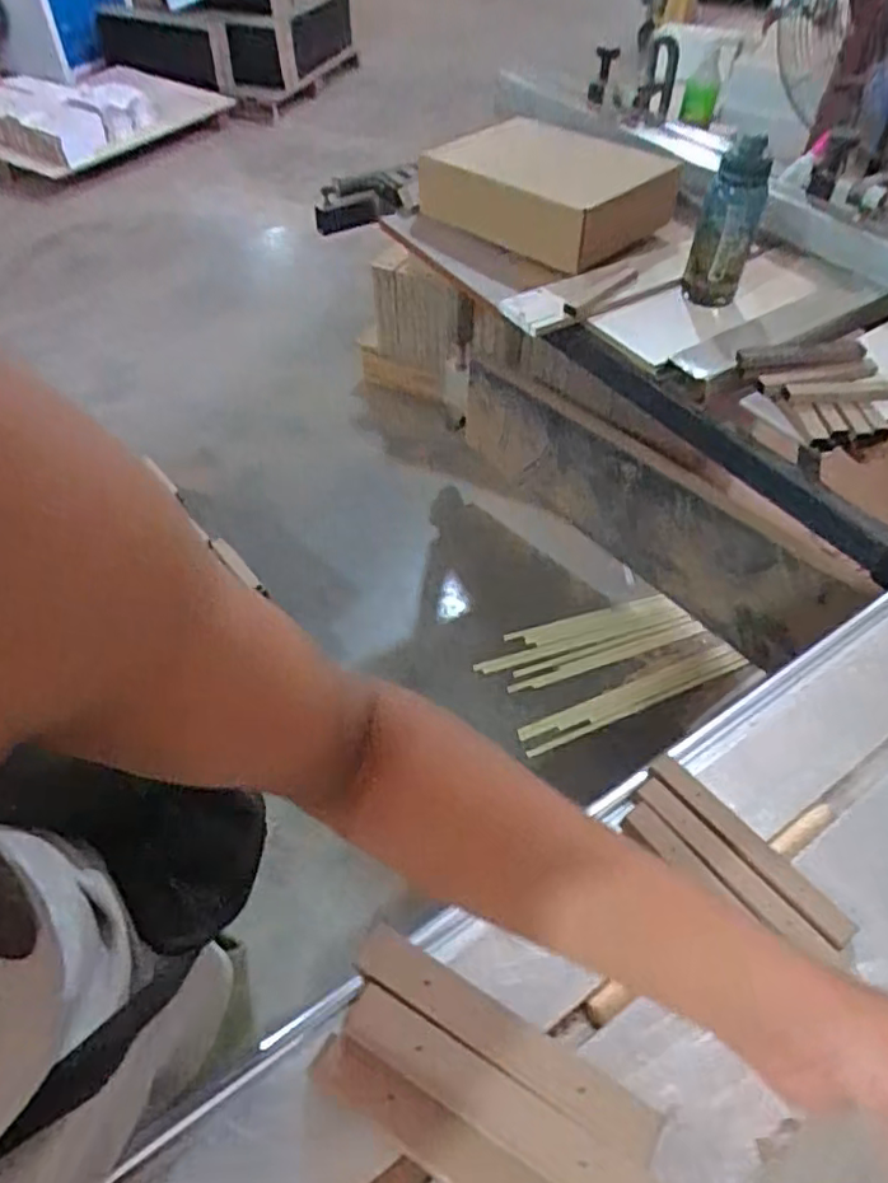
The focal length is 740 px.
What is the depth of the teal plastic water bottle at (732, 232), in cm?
107.8
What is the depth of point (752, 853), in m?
0.561
